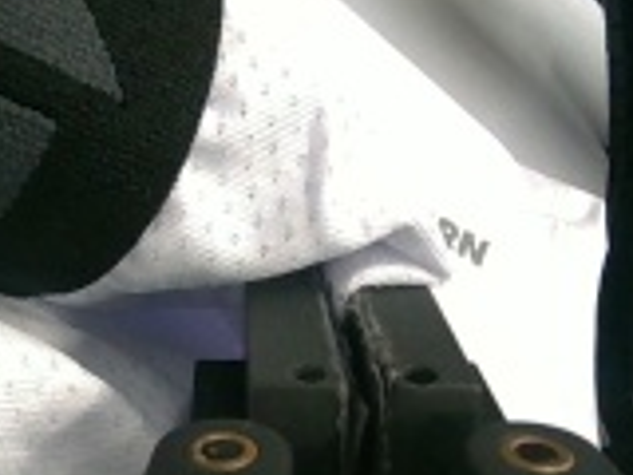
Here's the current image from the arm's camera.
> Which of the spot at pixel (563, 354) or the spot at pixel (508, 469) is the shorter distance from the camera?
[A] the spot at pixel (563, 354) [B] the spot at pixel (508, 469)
[B] the spot at pixel (508, 469)
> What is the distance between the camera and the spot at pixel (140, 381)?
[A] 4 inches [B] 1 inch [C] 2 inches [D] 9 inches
[A] 4 inches
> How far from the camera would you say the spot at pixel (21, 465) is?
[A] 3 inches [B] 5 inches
[A] 3 inches
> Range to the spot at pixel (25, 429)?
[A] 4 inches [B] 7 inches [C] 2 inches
[A] 4 inches
